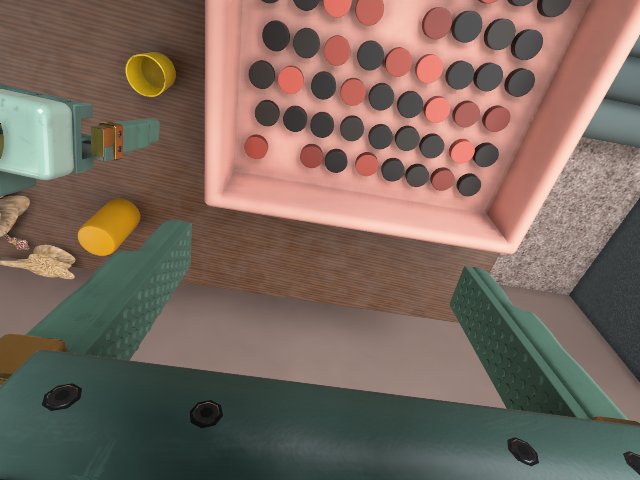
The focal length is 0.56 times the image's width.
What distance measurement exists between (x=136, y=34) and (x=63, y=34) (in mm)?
134

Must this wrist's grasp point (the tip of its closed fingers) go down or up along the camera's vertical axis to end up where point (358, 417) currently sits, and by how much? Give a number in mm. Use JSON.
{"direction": "down", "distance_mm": 18}

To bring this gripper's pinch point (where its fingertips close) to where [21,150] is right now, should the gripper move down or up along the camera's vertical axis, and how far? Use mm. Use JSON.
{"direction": "up", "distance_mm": 65}

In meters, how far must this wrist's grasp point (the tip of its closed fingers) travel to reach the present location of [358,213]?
0.567

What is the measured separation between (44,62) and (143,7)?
9.06 inches

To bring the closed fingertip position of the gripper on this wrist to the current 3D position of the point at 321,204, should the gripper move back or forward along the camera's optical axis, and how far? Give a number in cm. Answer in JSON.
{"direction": "forward", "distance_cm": 56.4}

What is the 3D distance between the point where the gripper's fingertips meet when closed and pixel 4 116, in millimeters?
216

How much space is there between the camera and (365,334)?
1463mm

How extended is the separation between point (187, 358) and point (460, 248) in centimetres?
93.4

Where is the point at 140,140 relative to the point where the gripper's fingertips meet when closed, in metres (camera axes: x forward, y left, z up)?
(0.153, 0.153, 0.093)

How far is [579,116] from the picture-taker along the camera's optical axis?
0.588 metres

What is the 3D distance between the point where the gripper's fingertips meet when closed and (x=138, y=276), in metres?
0.073

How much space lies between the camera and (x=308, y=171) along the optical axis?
0.773m

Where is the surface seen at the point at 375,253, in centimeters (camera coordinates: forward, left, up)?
(92.0, -13.9, -3.4)

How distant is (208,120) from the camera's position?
1.971ft

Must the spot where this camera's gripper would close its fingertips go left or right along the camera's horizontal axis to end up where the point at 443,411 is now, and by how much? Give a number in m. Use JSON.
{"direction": "right", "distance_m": 0.018}

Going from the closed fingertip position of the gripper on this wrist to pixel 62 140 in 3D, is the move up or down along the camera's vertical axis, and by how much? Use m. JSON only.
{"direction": "up", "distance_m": 0.074}

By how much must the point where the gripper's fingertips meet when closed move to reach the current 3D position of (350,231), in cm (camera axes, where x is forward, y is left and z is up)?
(73.4, -7.0, 3.1)

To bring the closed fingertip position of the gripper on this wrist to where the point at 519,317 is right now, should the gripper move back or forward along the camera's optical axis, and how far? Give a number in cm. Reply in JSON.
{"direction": "back", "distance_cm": 3.2}

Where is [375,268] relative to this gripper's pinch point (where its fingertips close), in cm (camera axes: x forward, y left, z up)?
(79.4, -14.0, -6.3)
